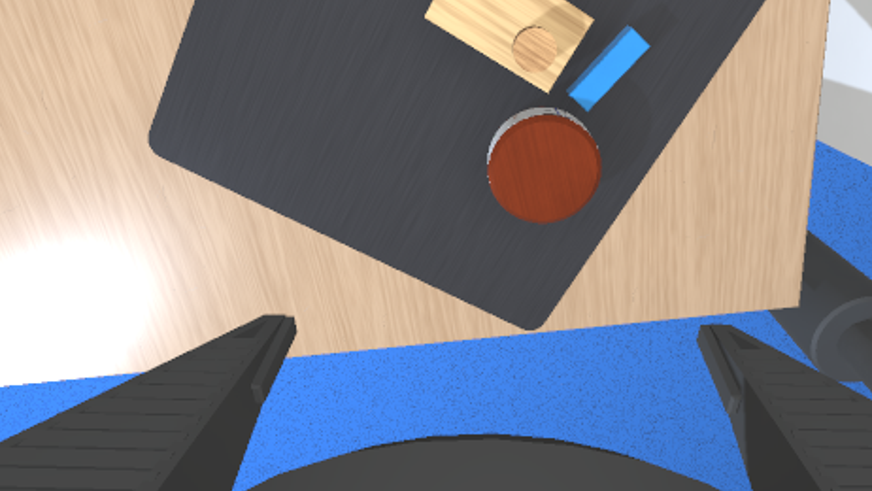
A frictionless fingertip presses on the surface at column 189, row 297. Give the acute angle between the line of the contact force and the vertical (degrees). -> 0
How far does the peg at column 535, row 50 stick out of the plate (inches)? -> 0.6
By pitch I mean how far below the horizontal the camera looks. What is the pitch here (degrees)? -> 65
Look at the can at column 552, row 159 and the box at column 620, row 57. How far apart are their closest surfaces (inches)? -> 0.4
